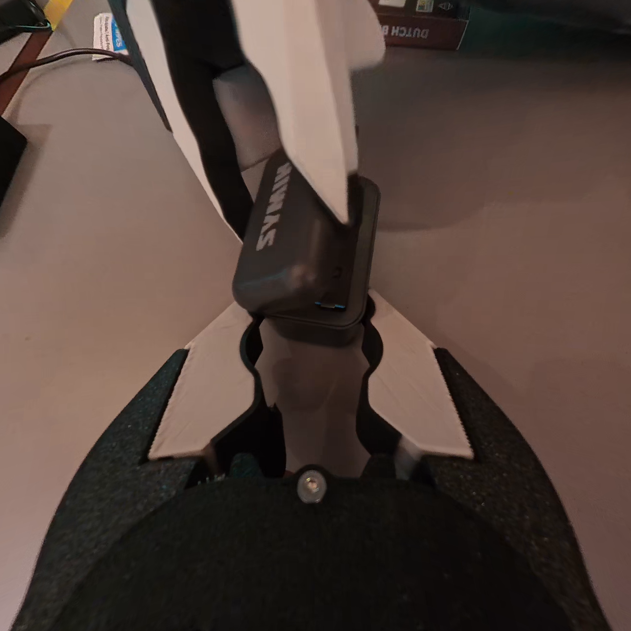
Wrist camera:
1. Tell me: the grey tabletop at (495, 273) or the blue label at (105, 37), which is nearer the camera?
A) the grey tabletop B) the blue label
A)
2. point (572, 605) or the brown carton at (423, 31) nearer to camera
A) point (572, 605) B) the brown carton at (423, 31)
A)
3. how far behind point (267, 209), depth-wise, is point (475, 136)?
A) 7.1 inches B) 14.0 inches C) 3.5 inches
C)
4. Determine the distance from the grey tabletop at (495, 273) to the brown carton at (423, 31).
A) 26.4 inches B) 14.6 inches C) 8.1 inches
C)
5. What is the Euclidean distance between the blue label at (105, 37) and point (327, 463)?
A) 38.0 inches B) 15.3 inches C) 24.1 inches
B)
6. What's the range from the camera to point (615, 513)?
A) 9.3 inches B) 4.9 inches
B)
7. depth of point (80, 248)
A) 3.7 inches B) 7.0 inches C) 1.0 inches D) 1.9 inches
B)
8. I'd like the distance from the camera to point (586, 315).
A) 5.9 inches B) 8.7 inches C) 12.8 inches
A)
